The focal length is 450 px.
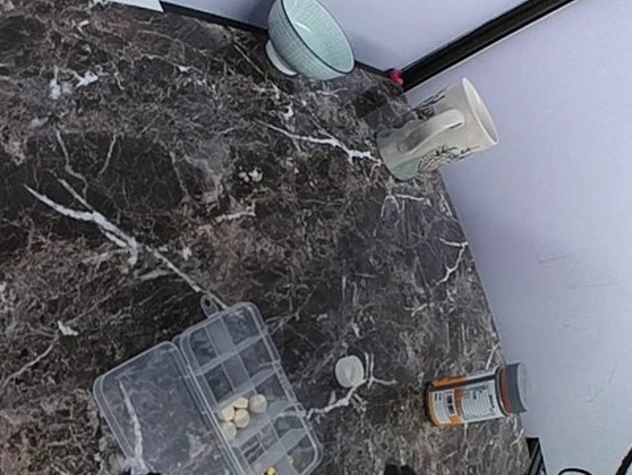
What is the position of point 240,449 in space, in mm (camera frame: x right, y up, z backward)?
(-43, -127, -248)

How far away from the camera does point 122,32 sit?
311mm

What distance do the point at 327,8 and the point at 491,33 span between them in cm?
35.1

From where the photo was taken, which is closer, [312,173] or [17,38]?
[17,38]

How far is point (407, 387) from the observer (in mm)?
442

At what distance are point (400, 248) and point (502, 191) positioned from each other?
13.34 inches

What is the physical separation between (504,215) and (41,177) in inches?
28.52

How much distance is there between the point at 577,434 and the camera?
698 millimetres

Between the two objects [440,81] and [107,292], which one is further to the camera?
[440,81]

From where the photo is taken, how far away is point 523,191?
0.736 meters

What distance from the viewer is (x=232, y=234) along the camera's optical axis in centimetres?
33.1

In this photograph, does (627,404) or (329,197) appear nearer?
(329,197)

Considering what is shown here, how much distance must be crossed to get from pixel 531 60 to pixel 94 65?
27.57 inches

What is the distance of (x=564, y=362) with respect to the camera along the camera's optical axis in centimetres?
71.3

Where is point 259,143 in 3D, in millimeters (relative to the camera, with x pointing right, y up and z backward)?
(-49, 84, -394)

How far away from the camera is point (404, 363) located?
17.86 inches

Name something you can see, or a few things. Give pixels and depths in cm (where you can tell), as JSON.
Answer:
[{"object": "mug", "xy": [441, 131], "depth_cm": 47.5}, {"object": "loose white cap", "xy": [350, 371], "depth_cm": 37.1}, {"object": "bowl", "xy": [308, 32]}, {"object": "clear pill box", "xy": [205, 432]}]

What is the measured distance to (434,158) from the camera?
1.796ft
